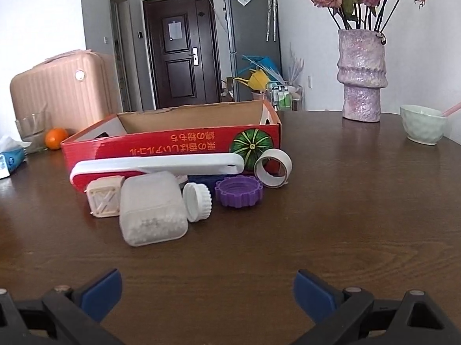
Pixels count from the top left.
Reading the image from its left edge, does the white lid at [198, 198] come later than the tape roll at [272, 154]? No
From the camera's view, which way should the tape roll at [272, 154] be slid if it is meant to get closer to the white lid at [198, 198] sideways: right or left? Left
